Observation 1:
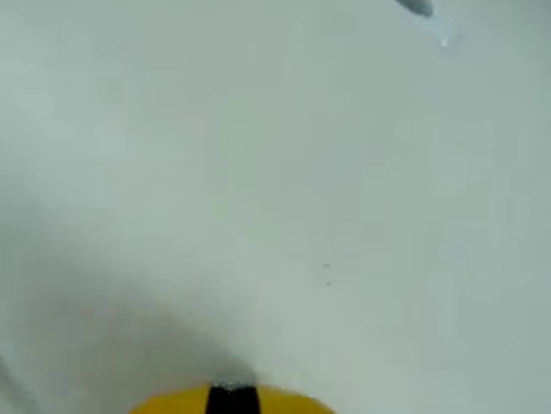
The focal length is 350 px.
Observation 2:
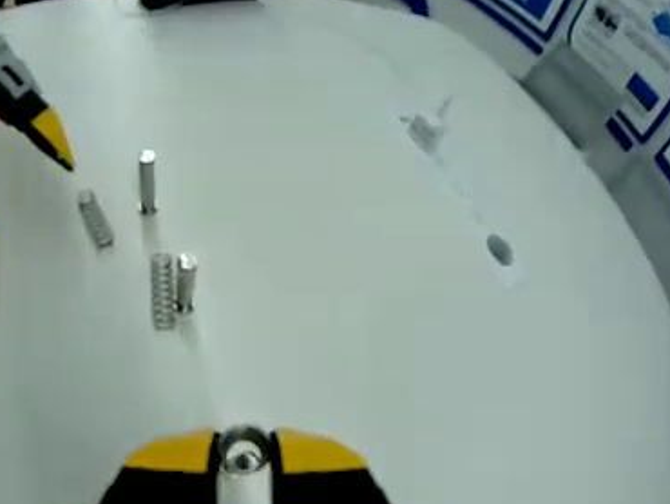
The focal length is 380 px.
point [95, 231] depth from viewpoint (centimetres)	24
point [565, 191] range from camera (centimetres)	59
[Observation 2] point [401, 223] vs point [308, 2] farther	point [308, 2]
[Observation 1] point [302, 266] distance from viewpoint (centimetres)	14
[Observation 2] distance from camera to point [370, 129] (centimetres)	45
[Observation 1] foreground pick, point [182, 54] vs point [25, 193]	point [25, 193]
